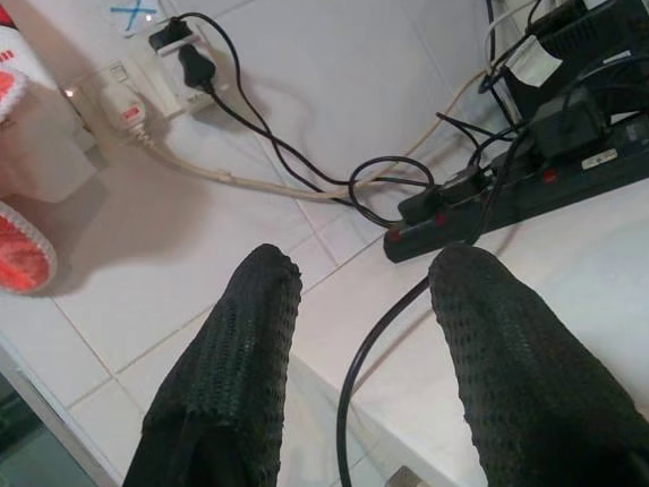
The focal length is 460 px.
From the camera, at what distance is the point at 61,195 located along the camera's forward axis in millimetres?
452

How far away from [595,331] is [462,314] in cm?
19.5

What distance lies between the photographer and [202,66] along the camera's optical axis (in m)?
0.49

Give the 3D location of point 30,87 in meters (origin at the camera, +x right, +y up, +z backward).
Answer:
(-0.261, 0.138, -0.400)

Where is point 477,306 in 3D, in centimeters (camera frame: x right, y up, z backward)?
(2.6, -1.1, -7.6)

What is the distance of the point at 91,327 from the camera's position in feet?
1.66

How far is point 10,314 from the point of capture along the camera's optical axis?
1.582ft

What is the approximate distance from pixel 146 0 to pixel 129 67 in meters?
0.09

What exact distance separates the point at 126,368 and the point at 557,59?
611 millimetres

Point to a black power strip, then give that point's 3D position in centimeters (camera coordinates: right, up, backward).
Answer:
[530,188], at (18.0, 4.8, -39.3)

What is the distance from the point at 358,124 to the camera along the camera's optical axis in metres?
0.63

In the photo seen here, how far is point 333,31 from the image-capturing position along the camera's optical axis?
2.048 feet

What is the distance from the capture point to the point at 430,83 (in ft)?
2.22

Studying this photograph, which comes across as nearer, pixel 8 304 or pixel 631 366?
pixel 631 366

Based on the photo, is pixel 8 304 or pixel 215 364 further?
pixel 8 304

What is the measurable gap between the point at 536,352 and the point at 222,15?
60.3cm

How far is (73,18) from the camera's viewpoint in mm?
502

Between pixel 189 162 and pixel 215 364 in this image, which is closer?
pixel 215 364
